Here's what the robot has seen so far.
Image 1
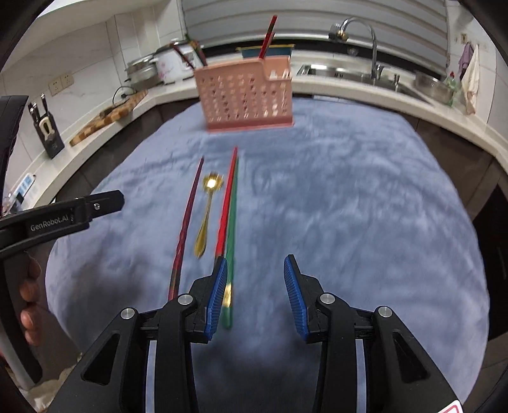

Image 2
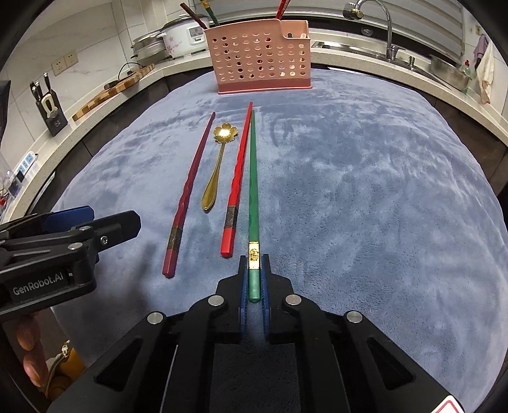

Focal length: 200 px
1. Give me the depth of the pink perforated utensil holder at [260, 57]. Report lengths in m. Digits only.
0.266
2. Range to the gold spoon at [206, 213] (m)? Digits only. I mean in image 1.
0.234
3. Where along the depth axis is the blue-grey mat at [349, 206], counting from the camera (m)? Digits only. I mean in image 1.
0.213
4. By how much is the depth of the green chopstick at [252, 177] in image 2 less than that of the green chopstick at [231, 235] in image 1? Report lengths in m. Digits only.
0.032
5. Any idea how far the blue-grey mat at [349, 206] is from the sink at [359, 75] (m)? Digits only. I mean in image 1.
0.996
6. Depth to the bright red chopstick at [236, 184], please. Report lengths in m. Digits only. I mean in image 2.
0.165
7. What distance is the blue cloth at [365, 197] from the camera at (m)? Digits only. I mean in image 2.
0.144
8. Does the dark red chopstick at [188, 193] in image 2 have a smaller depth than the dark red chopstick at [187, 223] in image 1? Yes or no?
yes
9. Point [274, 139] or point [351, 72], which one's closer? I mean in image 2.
point [274, 139]
